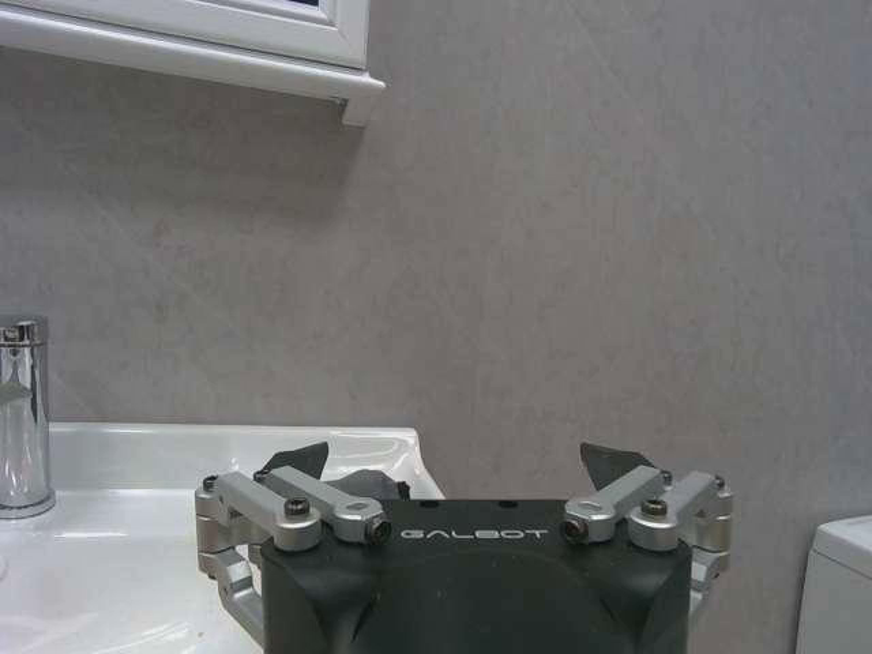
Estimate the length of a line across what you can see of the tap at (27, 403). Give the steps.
True span ≈ 19.3 cm
Edge pixels: (27, 316), (27, 517)
Span in pixels = 517 − 316 = 201 px
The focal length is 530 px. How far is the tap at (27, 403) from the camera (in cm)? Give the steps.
Distance from the camera = focal length × true span / span in pixels = 530 × 19.3 / 201 = 50.9 cm
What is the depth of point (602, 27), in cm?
70.3
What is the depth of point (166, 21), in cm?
47.4
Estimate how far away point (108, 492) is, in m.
0.565
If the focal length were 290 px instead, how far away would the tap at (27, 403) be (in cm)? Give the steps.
Distance from the camera = focal length × true span / span in pixels = 290 × 19.3 / 201 = 27.8 cm
